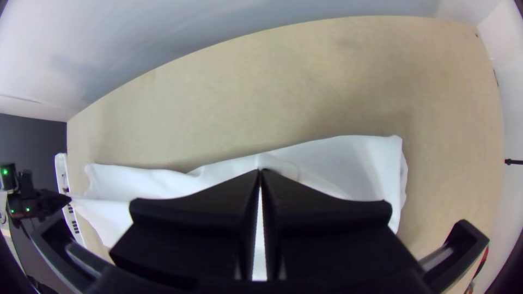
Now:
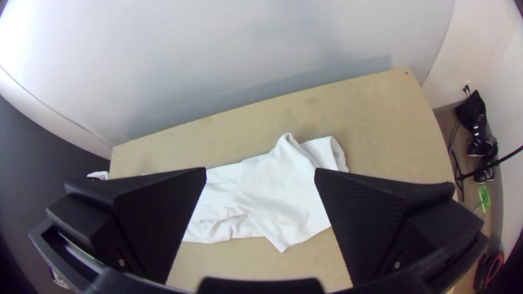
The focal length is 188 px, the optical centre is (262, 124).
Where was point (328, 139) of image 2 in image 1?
[396, 144]
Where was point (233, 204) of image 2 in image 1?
hidden
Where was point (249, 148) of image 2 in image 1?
[215, 134]
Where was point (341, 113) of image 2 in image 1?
[403, 78]
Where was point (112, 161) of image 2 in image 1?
[67, 140]
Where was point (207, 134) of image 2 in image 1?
[148, 103]
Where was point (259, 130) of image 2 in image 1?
[234, 98]
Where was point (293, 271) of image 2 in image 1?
out of view
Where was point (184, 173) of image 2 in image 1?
on the gripper
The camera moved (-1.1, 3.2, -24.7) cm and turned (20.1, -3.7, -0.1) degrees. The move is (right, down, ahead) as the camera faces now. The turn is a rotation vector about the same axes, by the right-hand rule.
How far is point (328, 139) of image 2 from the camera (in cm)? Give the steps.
Same point in image 1: (396, 144)
Lens distortion: too large to triangulate
Depth ≈ 35.7 cm
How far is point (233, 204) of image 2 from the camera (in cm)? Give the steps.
Same point in image 1: hidden, so can't triangulate
Depth ≈ 39.6 cm
